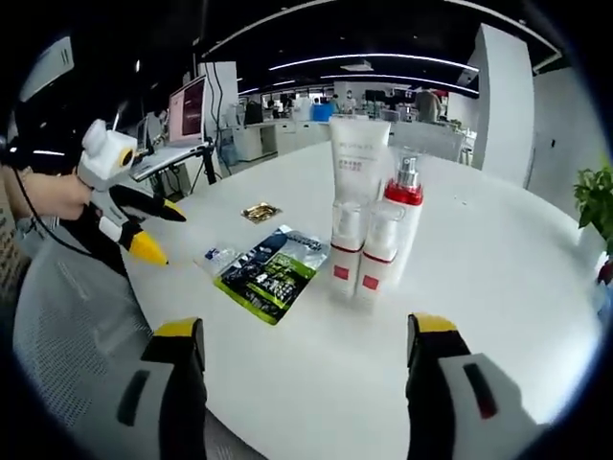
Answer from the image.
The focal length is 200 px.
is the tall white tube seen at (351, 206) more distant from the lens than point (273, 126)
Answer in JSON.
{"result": false}

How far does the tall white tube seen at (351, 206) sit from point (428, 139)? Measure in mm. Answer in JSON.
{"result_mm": 1182}

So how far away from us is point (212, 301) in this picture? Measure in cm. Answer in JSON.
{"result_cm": 22.7}

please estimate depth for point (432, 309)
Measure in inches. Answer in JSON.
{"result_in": 7.6}

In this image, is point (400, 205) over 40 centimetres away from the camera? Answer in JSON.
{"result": false}

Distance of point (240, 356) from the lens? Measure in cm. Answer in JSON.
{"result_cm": 16.7}

